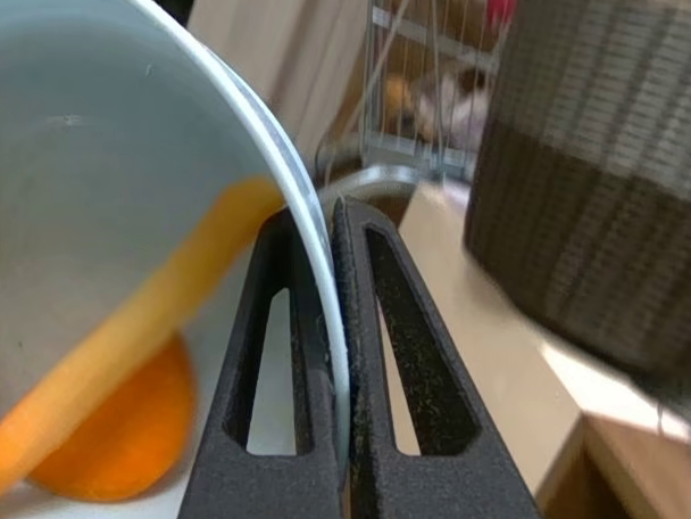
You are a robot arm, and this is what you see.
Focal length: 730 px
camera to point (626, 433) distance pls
53.8 centimetres.
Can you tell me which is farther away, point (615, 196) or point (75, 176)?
Point (615, 196).
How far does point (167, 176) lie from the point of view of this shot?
15.4 centimetres.
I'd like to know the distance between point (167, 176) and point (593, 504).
49.2 centimetres.
